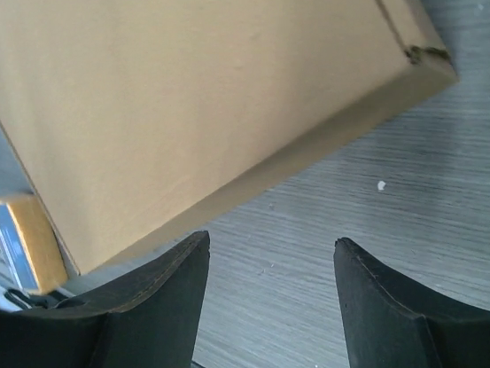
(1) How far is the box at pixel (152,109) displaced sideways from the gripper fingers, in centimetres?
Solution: left by 5.4
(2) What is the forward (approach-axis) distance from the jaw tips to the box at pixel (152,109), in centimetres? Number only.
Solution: 5.2
